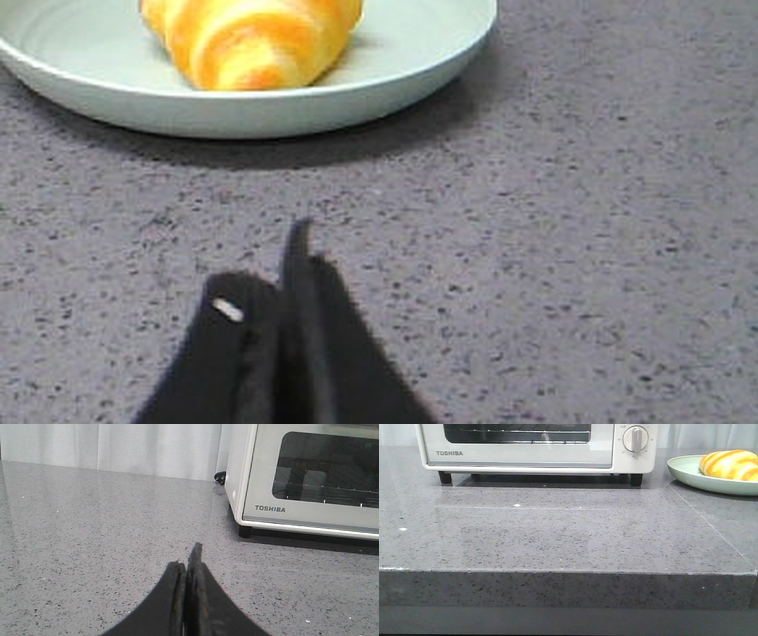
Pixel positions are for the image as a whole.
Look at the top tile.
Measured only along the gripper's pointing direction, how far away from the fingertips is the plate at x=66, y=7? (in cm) 32.9 centimeters
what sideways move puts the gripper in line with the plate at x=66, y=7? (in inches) 3.3 inches left
